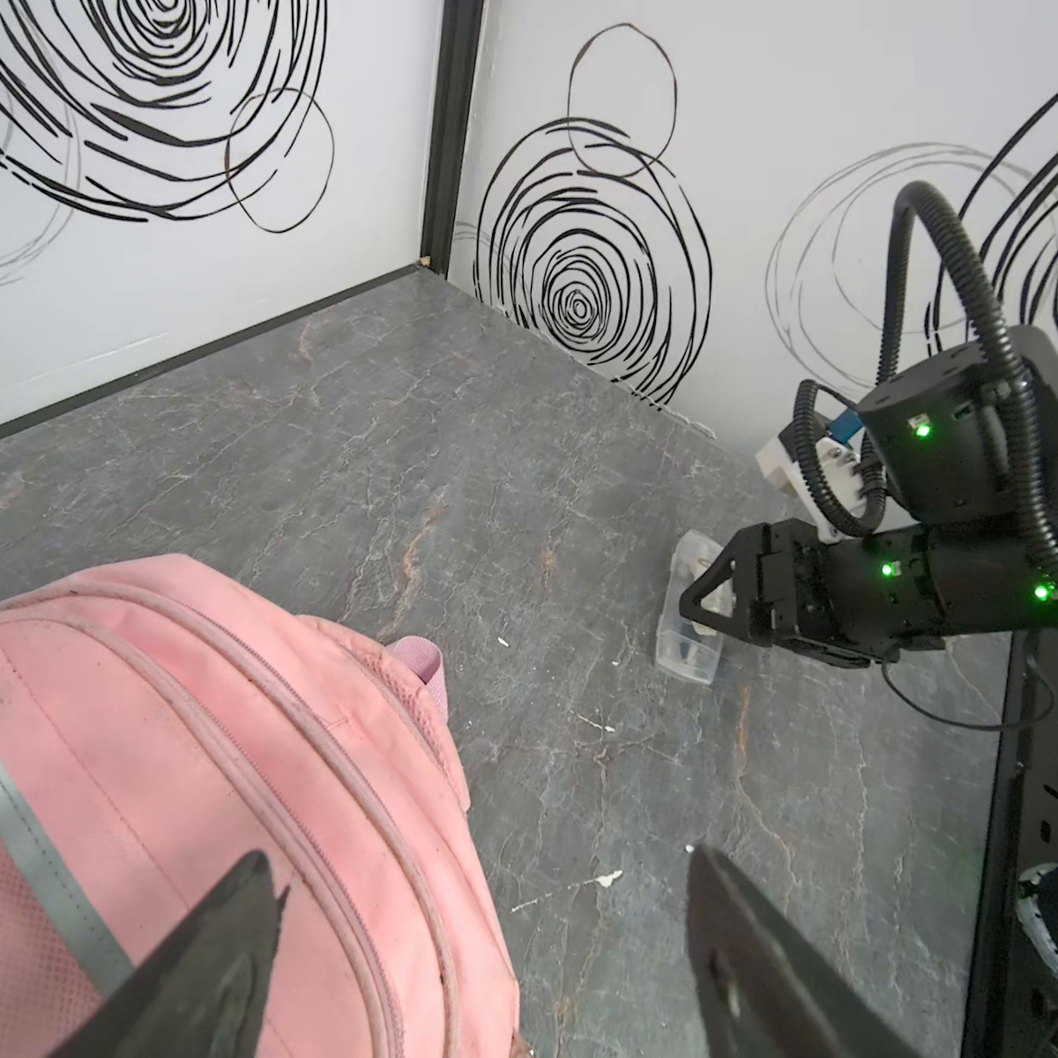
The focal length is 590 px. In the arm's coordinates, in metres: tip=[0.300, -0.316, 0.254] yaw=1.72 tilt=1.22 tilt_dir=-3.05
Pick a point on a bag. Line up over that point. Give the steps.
Bag: pixel (165, 725)
Spot straight below the gripper: (409, 1007)
Error right in the image ~ -0.094 m
Error up in the image ~ 0.073 m
Image right, in the arm's axes = (cos(yaw), sin(yaw)) = (cos(1.72), sin(1.72)) = (-0.149, 0.989)
Image up, in the arm's axes = (-sin(yaw), cos(yaw)) = (-0.989, -0.149)
Move = error right * image right + error up * image up = -0.094 * (-0.149, 0.989) + 0.073 * (-0.989, -0.149) = (-0.058, -0.104) m
New position = tip + move = (0.300, -0.316) + (-0.058, -0.104) = (0.242, -0.420) m
Length of the move = sqrt((-0.058)**2 + (-0.104)**2) = 0.119 m
Lined up before moving (within 0.02 m)? 0.119 >= 0.02, so no
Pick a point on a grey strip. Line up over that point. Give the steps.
Grey strip: pixel (70, 912)
Spot straight below the gripper: (409, 1007)
Error right in the image ~ -0.103 m
Error up in the image ~ 0.017 m
Image right, in the arm's axes = (cos(yaw), sin(yaw)) = (cos(1.72), sin(1.72)) = (-0.149, 0.989)
Image up, in the arm's axes = (-sin(yaw), cos(yaw)) = (-0.989, -0.149)
Move = error right * image right + error up * image up = -0.103 * (-0.149, 0.989) + 0.017 * (-0.989, -0.149) = (-0.001, -0.104) m
New position = tip + move = (0.300, -0.316) + (-0.001, -0.104) = (0.299, -0.420) m
Length of the move = sqrt((-0.001)**2 + (-0.104)**2) = 0.104 m
Lined up before moving (within 0.02 m)? 0.104 >= 0.02, so no
